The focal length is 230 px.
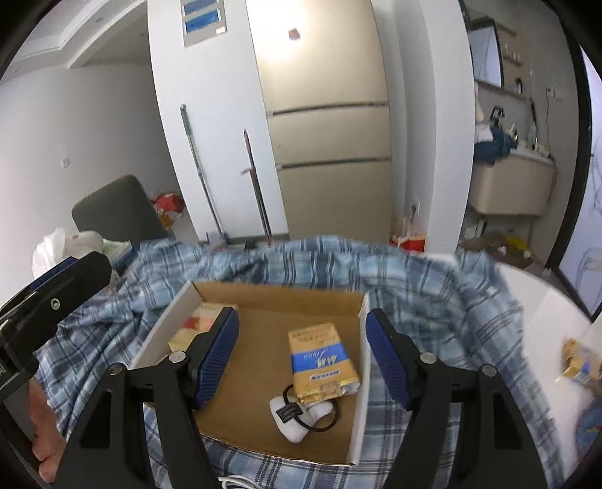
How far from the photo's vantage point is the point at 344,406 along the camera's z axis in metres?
0.183

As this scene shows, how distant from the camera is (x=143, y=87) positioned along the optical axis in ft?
6.681

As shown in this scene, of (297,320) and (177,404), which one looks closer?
(177,404)

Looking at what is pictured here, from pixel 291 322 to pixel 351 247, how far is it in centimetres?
14.2

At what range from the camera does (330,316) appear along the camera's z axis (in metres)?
0.276

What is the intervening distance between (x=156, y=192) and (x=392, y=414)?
338.4 cm

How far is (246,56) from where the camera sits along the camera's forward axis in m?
1.049

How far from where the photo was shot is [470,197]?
3.597 ft

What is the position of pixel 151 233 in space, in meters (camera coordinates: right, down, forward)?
(-0.644, -0.078, 0.853)

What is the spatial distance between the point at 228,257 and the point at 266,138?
123.8cm

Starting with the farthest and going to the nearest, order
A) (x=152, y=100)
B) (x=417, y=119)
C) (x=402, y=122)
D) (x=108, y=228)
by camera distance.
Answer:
(x=152, y=100) > (x=402, y=122) > (x=417, y=119) > (x=108, y=228)

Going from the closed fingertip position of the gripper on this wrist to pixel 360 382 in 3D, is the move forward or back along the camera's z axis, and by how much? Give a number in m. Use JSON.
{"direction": "forward", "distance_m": 0.051}

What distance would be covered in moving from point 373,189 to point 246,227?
3.654ft

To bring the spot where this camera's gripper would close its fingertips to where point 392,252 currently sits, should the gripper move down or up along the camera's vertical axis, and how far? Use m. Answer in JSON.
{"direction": "up", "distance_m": 0.035}

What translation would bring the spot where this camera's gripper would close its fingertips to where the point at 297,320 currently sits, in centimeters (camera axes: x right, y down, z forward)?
(-0.5, 5.0, 15.0)

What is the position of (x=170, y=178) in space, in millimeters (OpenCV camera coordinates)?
(-1901, -1060, 2881)

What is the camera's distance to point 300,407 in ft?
0.549

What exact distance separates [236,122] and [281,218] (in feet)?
2.571

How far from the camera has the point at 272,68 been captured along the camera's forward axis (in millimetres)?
731

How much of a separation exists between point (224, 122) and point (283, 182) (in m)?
0.763

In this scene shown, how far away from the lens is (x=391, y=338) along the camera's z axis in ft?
0.278

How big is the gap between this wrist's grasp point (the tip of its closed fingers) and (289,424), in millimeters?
113

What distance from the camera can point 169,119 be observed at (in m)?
1.316

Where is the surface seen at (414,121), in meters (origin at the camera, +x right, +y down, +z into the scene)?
(0.680, -0.776, 1.103)

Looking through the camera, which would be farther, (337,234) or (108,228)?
(337,234)

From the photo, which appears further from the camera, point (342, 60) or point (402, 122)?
point (402, 122)

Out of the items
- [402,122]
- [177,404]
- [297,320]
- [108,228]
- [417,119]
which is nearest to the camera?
[177,404]
